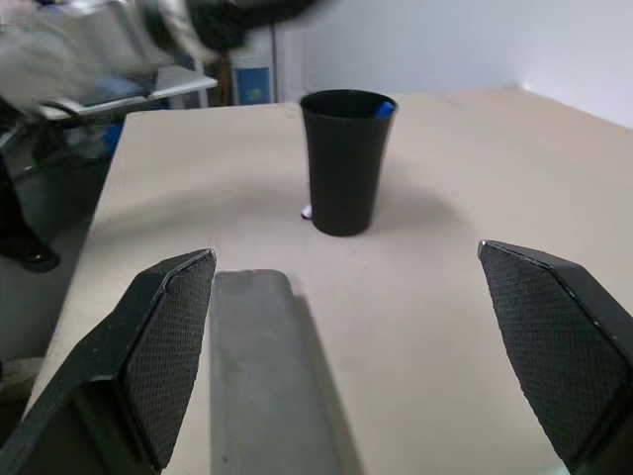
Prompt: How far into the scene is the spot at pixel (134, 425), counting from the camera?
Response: It's about 0.060 m away.

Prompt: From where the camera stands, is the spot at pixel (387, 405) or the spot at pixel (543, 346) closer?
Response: The spot at pixel (543, 346) is in front.

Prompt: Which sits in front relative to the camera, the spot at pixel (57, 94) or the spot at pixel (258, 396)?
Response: The spot at pixel (258, 396), by the look of it.

